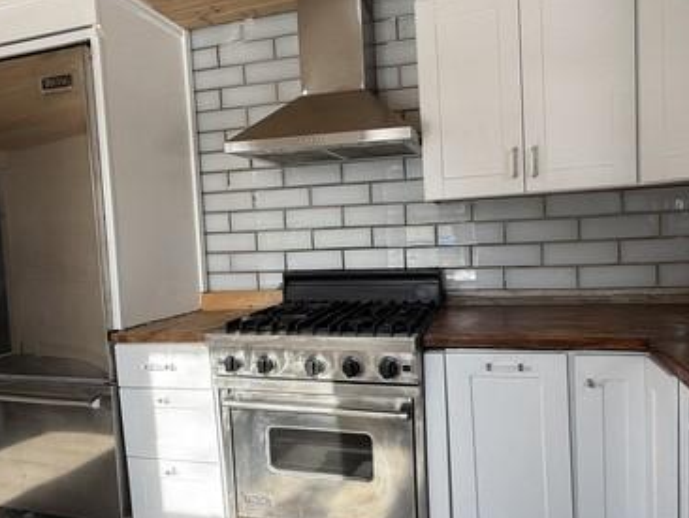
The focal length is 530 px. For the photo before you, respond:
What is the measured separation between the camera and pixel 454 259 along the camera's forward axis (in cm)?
255

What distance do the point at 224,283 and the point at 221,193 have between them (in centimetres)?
50

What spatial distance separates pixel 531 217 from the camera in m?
2.42

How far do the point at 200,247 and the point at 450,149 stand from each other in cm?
153

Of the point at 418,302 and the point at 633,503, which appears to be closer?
the point at 633,503

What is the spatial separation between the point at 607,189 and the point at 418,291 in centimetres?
96

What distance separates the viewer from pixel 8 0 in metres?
2.52

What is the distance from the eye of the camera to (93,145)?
2362 millimetres

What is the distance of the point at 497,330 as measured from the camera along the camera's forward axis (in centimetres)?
190

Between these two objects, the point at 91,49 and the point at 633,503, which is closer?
the point at 633,503

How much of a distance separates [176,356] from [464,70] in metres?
1.74

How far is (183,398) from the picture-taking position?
91.8 inches

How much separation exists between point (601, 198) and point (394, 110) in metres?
1.06

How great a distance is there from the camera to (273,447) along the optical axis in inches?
86.3

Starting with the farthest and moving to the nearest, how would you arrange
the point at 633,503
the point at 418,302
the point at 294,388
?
1. the point at 418,302
2. the point at 294,388
3. the point at 633,503

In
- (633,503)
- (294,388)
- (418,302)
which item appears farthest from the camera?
(418,302)

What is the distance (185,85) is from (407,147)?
1.40m

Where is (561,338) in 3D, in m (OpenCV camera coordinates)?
(0.74, 0.27, 1.74)

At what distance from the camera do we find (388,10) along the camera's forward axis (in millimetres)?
2574

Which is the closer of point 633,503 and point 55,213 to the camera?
point 633,503

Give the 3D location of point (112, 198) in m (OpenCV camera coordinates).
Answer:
(-1.02, -0.27, 2.39)

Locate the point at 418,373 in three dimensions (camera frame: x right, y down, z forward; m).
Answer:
(0.28, 0.43, 1.93)

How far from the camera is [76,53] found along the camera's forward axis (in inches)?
92.2
